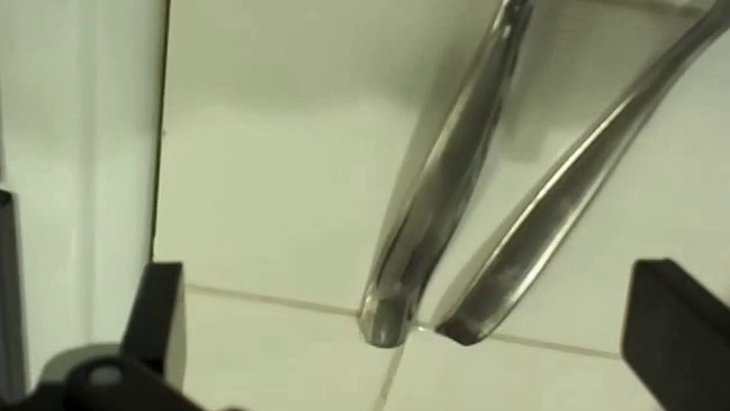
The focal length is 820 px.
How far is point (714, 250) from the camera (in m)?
0.23
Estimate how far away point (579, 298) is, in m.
0.24
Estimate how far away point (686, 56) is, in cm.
19.0
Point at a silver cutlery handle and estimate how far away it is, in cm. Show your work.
Location: (528, 240)
Endpoints: (452, 338), (696, 21)
Span in pixels = √((696 - 452)² + (338 - 21)²) = 400 px
Real span ≈ 11.3 cm
Depth = focal length × real span / span in pixels = 820 × 11.3 / 400 = 23.2 cm
